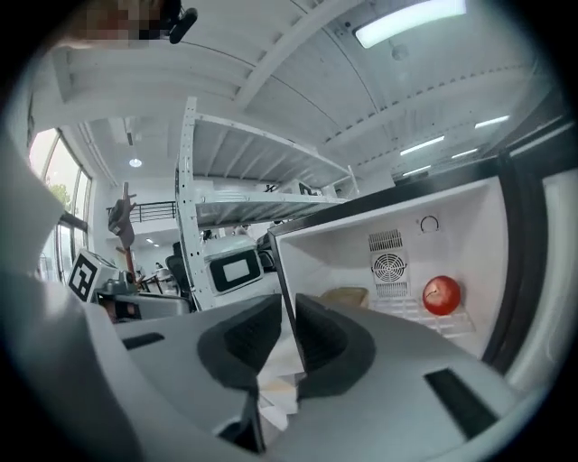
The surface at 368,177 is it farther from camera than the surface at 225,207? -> Yes
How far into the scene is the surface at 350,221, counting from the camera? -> 0.189 meters
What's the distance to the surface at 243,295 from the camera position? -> 0.511 meters
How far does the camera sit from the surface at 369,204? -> 0.169 meters
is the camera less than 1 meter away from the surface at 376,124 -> No
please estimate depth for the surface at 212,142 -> 0.655 meters
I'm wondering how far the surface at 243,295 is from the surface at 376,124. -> 2.982 meters
